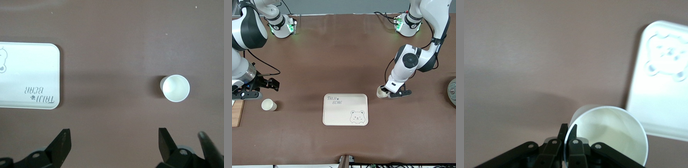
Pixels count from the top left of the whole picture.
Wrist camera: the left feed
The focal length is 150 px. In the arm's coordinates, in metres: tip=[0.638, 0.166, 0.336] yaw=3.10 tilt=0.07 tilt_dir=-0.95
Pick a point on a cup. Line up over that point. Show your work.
Cup: pixel (176, 88)
Going straight down, the gripper lands at: (124, 88)
Error right in the picture ≈ 0.167 m
Error up in the picture ≈ -0.003 m
Picture right, in the arm's axes = (cos(yaw), sin(yaw)) = (cos(3.10), sin(3.10)) = (-0.999, 0.042)
Picture up, in the arm's axes = (-sin(yaw), cos(yaw)) = (-0.042, -0.999)
Move = error right * picture right + error up * picture up = 0.167 * (-0.999, 0.042) + (-0.003) * (-0.042, -0.999) = (-0.167, 0.010) m
Goal = tip + move = (0.638, 0.166) + (-0.167, 0.010) = (0.471, 0.176) m
Length of the move = sqrt((-0.167)^2 + 0.010^2) = 0.167 m
Lined up before the move (within 0.02 m)? 0.167 >= 0.02, so no
